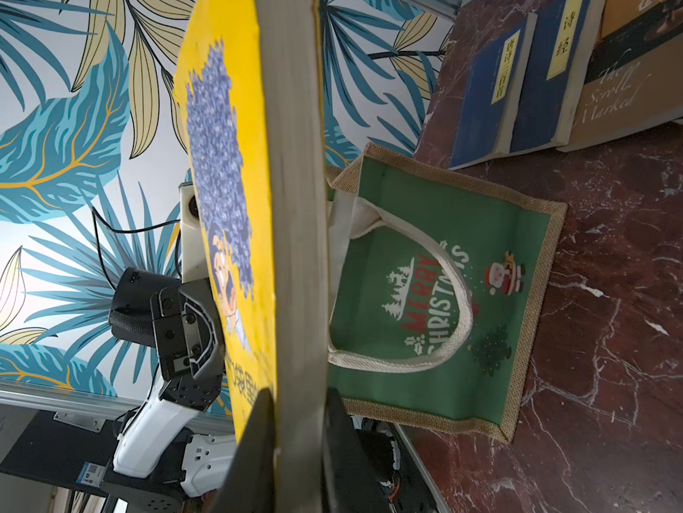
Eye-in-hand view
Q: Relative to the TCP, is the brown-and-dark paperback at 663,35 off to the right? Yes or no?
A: yes
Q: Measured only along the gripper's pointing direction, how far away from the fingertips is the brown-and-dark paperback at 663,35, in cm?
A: 25.9 centimetres
